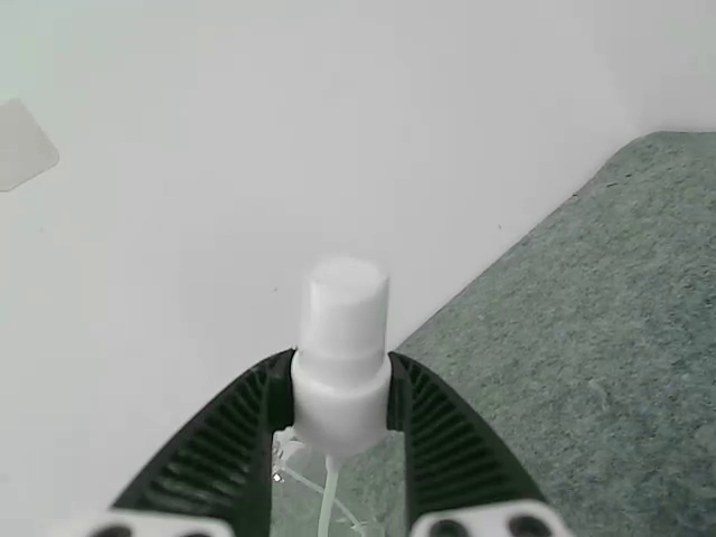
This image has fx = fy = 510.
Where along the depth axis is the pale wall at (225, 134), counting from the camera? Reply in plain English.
In this image, the depth of the pale wall at (225, 134) is roughly 340 millimeters.
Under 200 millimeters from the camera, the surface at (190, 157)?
nope
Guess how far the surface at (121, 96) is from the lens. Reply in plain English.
The image puts the surface at (121, 96) at a depth of 321 millimeters.
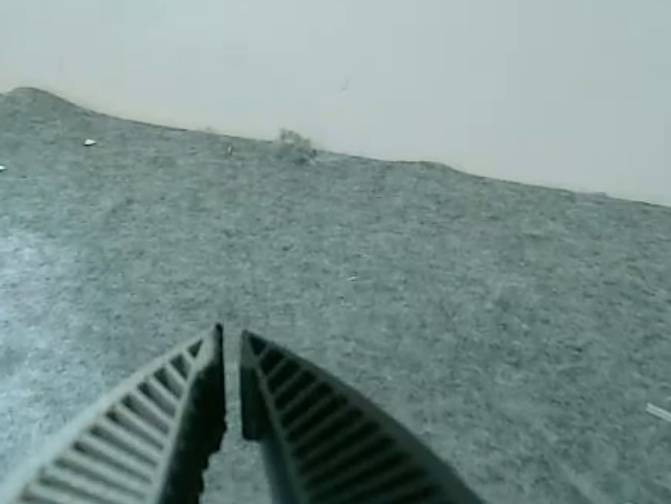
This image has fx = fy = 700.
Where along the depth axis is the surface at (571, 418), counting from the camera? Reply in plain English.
In this image, the depth of the surface at (571, 418) is roughly 360 millimeters.
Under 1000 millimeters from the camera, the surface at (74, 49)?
yep
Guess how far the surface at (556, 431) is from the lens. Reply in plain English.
The image puts the surface at (556, 431) at a depth of 353 millimeters.
